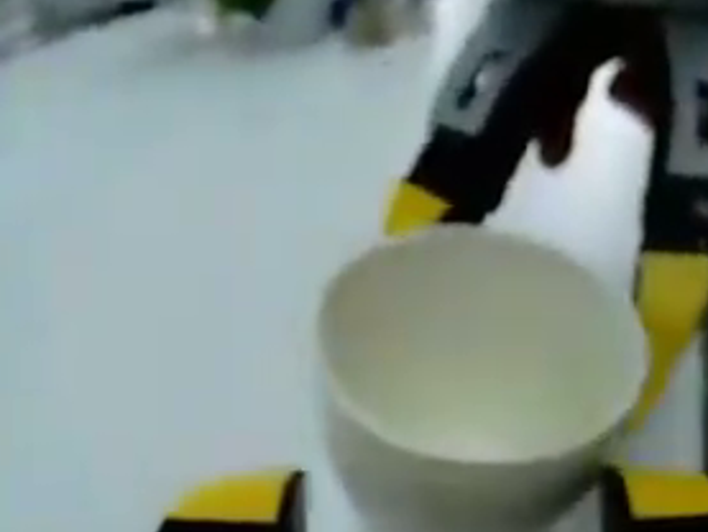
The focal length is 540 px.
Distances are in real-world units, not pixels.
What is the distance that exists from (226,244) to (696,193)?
0.279 metres

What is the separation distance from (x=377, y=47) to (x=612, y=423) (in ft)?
2.435

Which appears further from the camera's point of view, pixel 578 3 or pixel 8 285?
pixel 8 285

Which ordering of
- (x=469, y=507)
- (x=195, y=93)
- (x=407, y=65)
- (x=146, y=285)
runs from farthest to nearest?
(x=407, y=65), (x=195, y=93), (x=146, y=285), (x=469, y=507)

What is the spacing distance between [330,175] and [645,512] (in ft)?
1.178

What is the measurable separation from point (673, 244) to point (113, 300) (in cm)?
28.8

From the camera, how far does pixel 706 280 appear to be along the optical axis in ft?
0.384

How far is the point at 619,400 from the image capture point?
0.102 metres

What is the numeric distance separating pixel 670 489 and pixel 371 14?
0.774 metres

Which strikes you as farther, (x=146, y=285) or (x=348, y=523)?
(x=146, y=285)

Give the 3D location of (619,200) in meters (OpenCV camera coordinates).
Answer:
(0.198, -0.048, 0.371)

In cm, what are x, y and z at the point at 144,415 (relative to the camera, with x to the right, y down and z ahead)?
(-9.9, 6.9, 23.4)

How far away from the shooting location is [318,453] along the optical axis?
0.710ft

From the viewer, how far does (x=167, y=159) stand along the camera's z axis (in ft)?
1.486

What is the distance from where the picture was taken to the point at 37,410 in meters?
0.234

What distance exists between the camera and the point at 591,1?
15.3 cm

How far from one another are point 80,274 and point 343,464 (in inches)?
10.93

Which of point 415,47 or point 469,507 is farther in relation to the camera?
point 415,47

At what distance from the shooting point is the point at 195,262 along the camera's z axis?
1.081 ft

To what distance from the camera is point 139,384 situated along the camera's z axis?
0.249 meters

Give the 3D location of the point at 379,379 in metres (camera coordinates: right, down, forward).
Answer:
(0.006, 0.028, 0.131)

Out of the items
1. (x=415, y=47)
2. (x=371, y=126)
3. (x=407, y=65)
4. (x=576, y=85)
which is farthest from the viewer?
(x=415, y=47)

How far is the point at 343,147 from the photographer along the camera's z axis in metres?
0.458
